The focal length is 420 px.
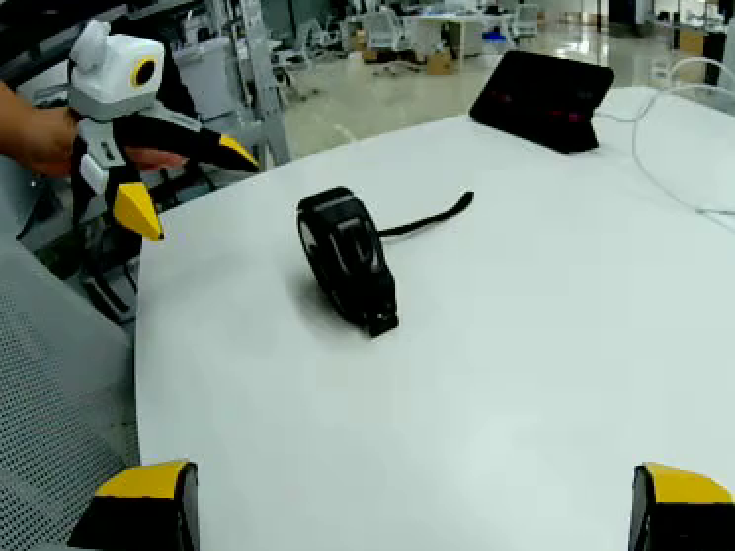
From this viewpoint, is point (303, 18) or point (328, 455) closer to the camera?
point (328, 455)

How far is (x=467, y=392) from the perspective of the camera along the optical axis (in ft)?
0.802

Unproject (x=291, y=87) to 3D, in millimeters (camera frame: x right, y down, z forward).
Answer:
(-907, -2110, 4357)

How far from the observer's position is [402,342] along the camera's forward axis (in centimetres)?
28.7

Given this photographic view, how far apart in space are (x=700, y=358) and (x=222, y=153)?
43.4 cm

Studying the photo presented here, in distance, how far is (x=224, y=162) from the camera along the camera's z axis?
1.226ft

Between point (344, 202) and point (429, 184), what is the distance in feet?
0.698

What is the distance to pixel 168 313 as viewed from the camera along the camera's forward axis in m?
0.356

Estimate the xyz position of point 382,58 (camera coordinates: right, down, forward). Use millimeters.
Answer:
(125, -2617, 4559)

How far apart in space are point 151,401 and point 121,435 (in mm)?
39

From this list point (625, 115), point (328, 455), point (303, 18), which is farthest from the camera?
point (303, 18)

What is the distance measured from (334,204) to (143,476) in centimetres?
22.4

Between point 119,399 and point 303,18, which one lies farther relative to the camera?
point 303,18

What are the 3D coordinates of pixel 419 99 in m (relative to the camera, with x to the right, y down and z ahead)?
(0.430, -1.527, 3.381)

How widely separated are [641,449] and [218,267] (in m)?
0.390

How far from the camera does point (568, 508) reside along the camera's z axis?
172 millimetres

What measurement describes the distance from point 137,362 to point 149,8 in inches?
81.00

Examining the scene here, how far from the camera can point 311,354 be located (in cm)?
29.1

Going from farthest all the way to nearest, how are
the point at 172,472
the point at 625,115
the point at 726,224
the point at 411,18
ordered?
the point at 411,18, the point at 625,115, the point at 726,224, the point at 172,472

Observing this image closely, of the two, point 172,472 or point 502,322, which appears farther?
point 502,322

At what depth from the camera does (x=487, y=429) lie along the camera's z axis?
0.724ft

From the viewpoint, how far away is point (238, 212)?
498mm

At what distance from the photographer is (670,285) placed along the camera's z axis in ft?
0.914
